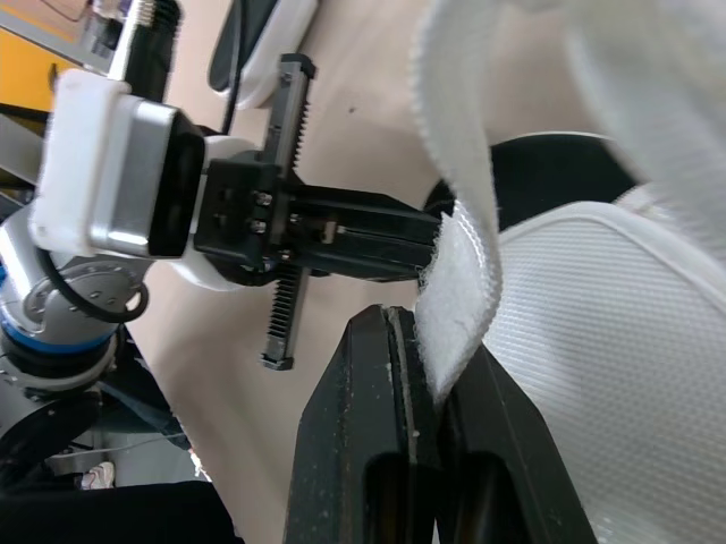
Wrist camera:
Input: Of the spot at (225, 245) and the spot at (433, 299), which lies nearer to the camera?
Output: spot at (433, 299)
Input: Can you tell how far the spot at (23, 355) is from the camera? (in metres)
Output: 0.237
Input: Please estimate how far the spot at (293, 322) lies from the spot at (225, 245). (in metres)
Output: 0.046
